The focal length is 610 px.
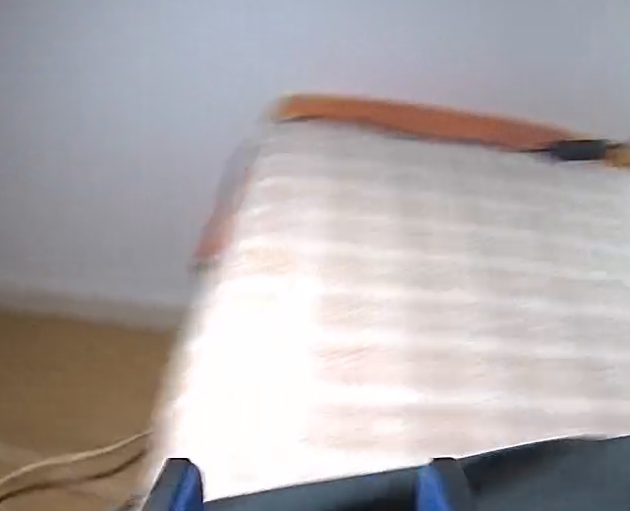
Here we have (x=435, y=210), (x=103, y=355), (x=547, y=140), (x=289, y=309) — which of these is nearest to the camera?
(x=289, y=309)

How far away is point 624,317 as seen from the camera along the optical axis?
1.040ft

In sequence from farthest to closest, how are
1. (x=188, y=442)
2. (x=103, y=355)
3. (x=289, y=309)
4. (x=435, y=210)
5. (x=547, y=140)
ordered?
(x=103, y=355) → (x=547, y=140) → (x=435, y=210) → (x=289, y=309) → (x=188, y=442)

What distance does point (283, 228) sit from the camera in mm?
353

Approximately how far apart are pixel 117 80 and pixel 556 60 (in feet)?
1.400

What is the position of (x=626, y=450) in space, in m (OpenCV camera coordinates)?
(0.132, 0.079, 0.222)

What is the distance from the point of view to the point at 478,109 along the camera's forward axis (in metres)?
0.571

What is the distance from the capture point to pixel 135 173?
24.49 inches

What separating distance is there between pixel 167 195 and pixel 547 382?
47.4 centimetres

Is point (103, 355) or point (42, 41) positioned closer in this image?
point (42, 41)

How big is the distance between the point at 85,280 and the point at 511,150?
1.666 ft

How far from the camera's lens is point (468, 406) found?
0.252m

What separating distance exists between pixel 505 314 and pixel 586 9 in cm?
36.7

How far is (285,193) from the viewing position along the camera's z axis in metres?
0.388

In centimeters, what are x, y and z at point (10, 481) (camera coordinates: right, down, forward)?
(-31.0, 22.1, 52.7)

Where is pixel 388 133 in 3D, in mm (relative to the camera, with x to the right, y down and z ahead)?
(60, -101, 490)

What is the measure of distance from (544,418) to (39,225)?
1.971 feet

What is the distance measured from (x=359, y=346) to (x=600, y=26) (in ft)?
1.427

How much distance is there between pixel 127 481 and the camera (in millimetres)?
556

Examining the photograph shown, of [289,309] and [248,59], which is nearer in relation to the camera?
[289,309]

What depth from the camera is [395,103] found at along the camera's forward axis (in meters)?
0.561

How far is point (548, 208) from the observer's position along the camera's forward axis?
0.412 m

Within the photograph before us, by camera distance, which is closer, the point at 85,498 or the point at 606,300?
the point at 606,300
